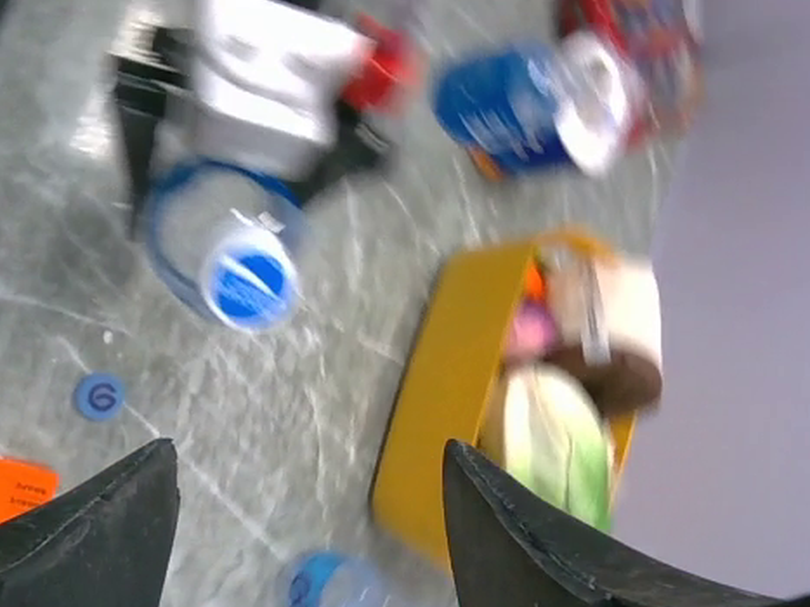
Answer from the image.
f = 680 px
[request] In image coordinates where x increases rightward, what sign, positive or negative, does the horizontal displacement from the bottle @ column 340, row 597 to the blue label @ column 495, row 99 have?
[reply] positive
[request] Setting something down next to the blue cap @ column 101, row 394 but not between the blue cap @ column 101, row 394 and the bottle @ column 340, row 597, which side of the blue cap @ column 101, row 394 should it go, right or left?
[reply] left
[request] Making a two-panel strip of the blue label @ column 495, row 99 and the blue cap @ column 101, row 394 arranged as they are in the photo, which panel goes on the left, the blue cap @ column 101, row 394 or the blue label @ column 495, row 99?
[reply] the blue cap
[request] If you convert top-origin pixel y to y-up coordinates using y' = height - y, which has the larger y', the bottle @ column 340, row 597 or the blue label @ column 495, row 99?
[reply] the blue label
